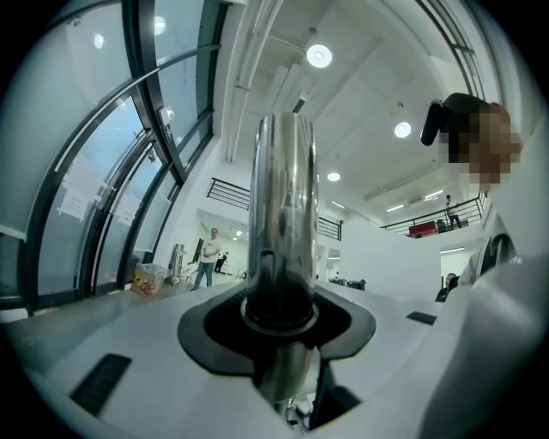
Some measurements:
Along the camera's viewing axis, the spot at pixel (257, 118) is 4.28 meters out.
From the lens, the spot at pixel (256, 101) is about 3.63 meters away.
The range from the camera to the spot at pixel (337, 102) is 3.74 meters.
